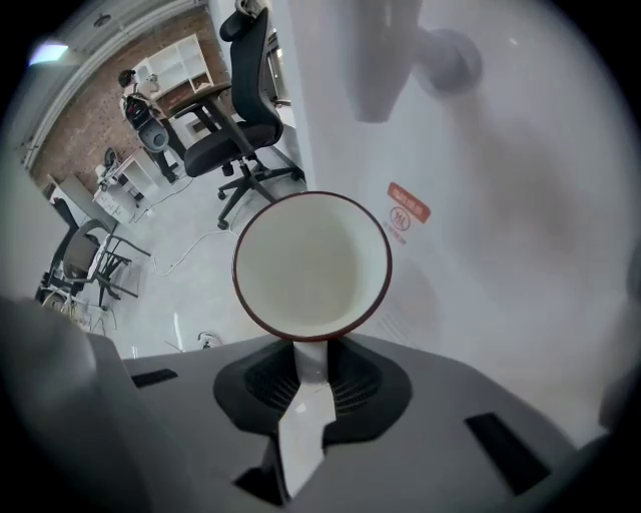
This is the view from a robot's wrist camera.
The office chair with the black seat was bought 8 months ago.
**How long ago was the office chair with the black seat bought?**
8 months ago

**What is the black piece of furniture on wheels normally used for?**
Sitting at a desk

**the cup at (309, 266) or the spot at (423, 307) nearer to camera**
cup at (309, 266)

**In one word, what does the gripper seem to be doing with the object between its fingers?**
Holding

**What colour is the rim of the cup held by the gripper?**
The rim of the cup is dark reddish-brown.

